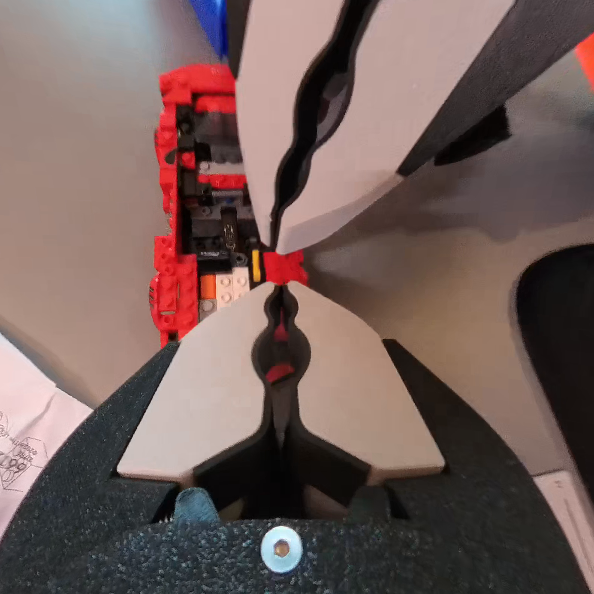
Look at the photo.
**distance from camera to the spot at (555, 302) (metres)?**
0.187 metres

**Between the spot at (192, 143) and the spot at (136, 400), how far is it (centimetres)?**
14.1 centimetres

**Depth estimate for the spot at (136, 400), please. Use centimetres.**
7.6 centimetres

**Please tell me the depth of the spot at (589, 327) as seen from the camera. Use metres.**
0.181 metres

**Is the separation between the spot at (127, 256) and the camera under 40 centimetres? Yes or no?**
Yes

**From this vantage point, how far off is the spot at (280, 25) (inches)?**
3.8 inches

